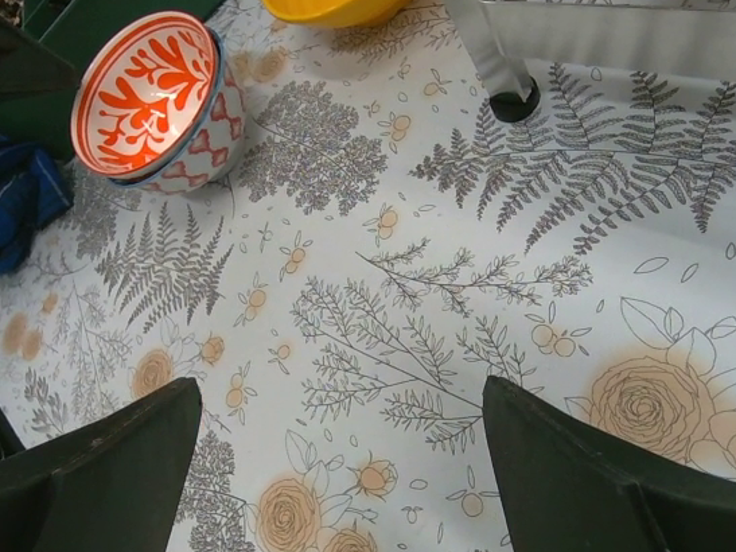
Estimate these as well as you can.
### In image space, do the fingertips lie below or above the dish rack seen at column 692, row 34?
Below

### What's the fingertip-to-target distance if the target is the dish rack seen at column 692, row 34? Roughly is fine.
15 centimeters

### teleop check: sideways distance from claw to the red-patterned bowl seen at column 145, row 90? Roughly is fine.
Left by 14 centimeters

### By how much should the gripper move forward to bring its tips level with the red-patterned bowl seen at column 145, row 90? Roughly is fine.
28 centimeters

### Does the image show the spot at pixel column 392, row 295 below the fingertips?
No

